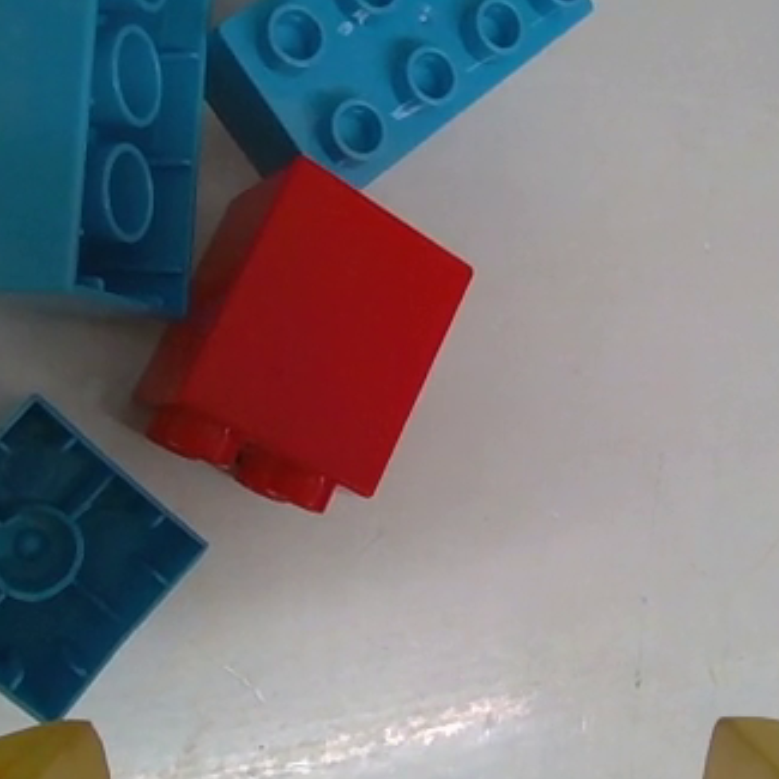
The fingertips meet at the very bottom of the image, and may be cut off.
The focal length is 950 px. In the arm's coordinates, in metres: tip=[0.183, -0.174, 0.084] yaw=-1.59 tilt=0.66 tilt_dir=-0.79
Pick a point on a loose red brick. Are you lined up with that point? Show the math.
Loose red brick: at (310, 336)
Spot straight below the gripper: (201, 634)
Offset right in the image ≈ 0.006 m
Offset up in the image ≈ 0.046 m
Image right, in the arm's axes = (cos(yaw), sin(yaw)) = (cos(-1.59), sin(-1.59)) = (-0.019, -1.000)
Image up, in the arm's axes = (-sin(yaw), cos(yaw)) = (1.000, -0.019)
Move = offset right × image right + offset up × image up = 0.006 × (-0.019, -1.000) + 0.046 × (1.000, -0.019) = (0.046, -0.007) m
New position = tip + move = (0.183, -0.174) + (0.046, -0.007) = (0.229, -0.181) m
Length of the move = √(0.046² + (-0.007)²) = 0.047 m
Lined up (within 0.02 m)? 0.047 ≥ 0.02, so no
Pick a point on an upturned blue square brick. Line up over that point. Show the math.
Upturned blue square brick: at (29, 552)
Spot straight below the gripper: (201, 634)
Offset right in the image ≈ -0.028 m
Offset up in the image ≈ 0.016 m
Image right, in the arm's axes = (cos(yaw), sin(yaw)) = (cos(-1.59), sin(-1.59)) = (-0.019, -1.000)
Image up, in the arm's axes = (-sin(yaw), cos(yaw)) = (1.000, -0.019)
Move = offset right × image right + offset up × image up = -0.028 × (-0.019, -1.000) + 0.016 × (1.000, -0.019) = (0.017, 0.028) m
New position = tip + move = (0.183, -0.174) + (0.017, 0.028) = (0.200, -0.146) m
Length of the move = √(0.017² + 0.028²) = 0.033 m
Lined up already (within 0.02 m)? 0.033 ≥ 0.02, so no
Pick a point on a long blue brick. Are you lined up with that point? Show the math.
Long blue brick: at (77, 73)
Spot straight below the gripper: (201, 634)
Offset right in the image ≈ -0.025 m
Offset up in the image ≈ 0.077 m
Image right, in the arm's axes = (cos(yaw), sin(yaw)) = (cos(-1.59), sin(-1.59)) = (-0.019, -1.000)
Image up, in the arm's axes = (-sin(yaw), cos(yaw)) = (1.000, -0.019)
Move = offset right × image right + offset up × image up = -0.025 × (-0.019, -1.000) + 0.077 × (1.000, -0.019) = (0.077, 0.024) m
New position = tip + move = (0.183, -0.174) + (0.077, 0.024) = (0.260, -0.150) m
Length of the move = √(0.077² + 0.024²) = 0.081 m
Lined up (within 0.02 m)? 0.081 ≥ 0.02, so no
